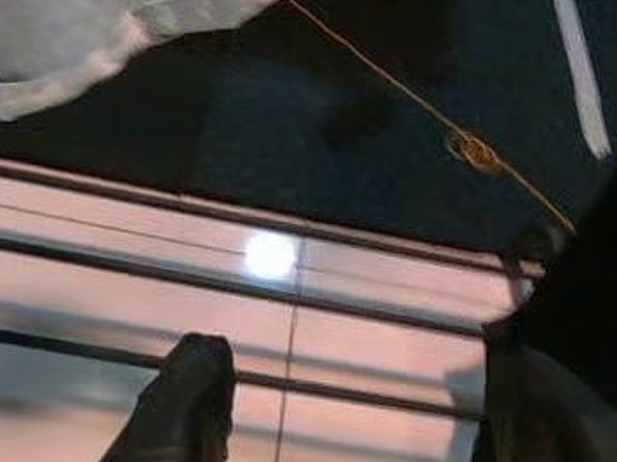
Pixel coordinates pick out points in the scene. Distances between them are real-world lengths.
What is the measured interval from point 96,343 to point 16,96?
466 millimetres

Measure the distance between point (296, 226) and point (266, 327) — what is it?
181mm

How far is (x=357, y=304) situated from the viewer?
3.103 feet

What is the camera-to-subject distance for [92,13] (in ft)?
1.30

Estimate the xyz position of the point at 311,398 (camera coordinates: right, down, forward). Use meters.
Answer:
(0.004, 0.203, 0.834)

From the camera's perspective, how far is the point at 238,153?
1074 mm

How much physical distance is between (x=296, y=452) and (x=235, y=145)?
0.50 metres

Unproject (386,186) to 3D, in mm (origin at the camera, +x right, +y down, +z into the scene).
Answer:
(122, -68, 1110)

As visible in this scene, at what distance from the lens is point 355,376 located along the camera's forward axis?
87.5cm

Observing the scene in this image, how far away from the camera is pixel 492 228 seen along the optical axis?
1.10 metres

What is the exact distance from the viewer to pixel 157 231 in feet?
3.11

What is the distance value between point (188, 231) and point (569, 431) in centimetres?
90.7

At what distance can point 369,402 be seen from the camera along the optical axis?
0.85 m

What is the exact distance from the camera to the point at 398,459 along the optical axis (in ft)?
2.64

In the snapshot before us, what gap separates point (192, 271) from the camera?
920mm

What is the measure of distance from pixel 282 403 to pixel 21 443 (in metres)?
0.29

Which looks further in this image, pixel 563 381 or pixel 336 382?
pixel 336 382

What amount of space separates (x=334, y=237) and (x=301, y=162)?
0.15 metres

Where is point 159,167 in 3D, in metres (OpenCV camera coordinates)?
(-0.216, -0.090, 1.018)
